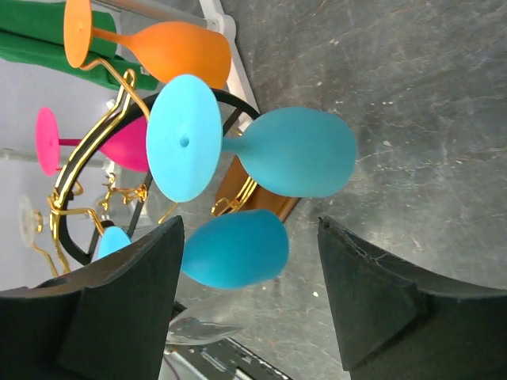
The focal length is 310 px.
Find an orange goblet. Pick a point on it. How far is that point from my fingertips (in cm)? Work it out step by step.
Where the fingertips would meet: at (249, 226), depth ≈ 14.9 cm
Orange goblet: at (171, 49), depth ≈ 33.6 cm
Ahead = object depth − fingertip depth = 33.6 − 14.9 = 18.7 cm
Right of the fingertips ≈ -8.8 cm
Down from the fingertips ≈ -17.2 cm
Distance = √(ahead² + right² + down²) = √(18.7² + (-8.8)² + (-17.2)²) = 26.9 cm
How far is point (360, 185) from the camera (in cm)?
38.0
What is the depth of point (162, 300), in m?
0.11
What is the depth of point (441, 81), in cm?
31.2
